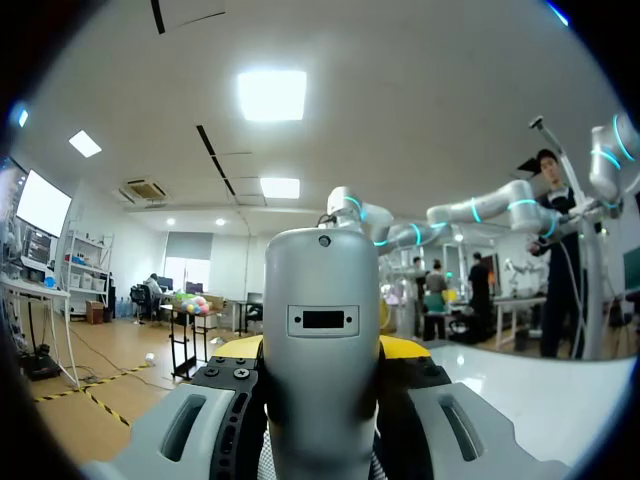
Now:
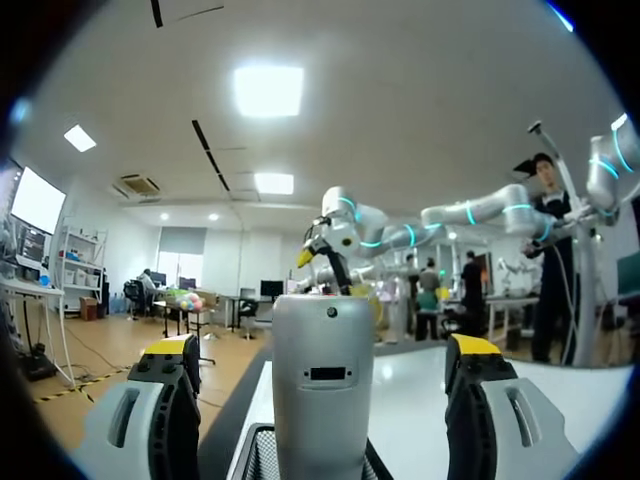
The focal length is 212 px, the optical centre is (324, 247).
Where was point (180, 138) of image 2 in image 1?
[185, 143]
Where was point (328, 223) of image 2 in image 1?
[333, 221]
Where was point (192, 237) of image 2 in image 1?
[199, 242]
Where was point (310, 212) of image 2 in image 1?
[316, 216]
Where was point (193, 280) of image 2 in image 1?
[200, 285]
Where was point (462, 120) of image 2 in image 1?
[465, 120]
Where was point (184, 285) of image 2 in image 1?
[191, 290]
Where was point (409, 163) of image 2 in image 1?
[414, 164]
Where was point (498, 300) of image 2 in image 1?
[506, 301]
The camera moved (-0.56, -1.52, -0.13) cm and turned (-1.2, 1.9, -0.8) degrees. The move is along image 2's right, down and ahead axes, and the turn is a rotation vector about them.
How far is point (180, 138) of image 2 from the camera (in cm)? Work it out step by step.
In image 1: (185, 143)
Lens distortion: too large to triangulate
Depth by eye ≈ 188.5 cm
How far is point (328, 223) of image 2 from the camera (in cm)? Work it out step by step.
In image 1: (333, 221)
Lens distortion: small
Corrected for the turn = (333, 221) rotated by (1.2, -1.9, 0.8) degrees = (326, 217)
Disparity in y = 217 − 223 = -6 px, too small to triangulate
Depth by eye ≈ 52.0 cm
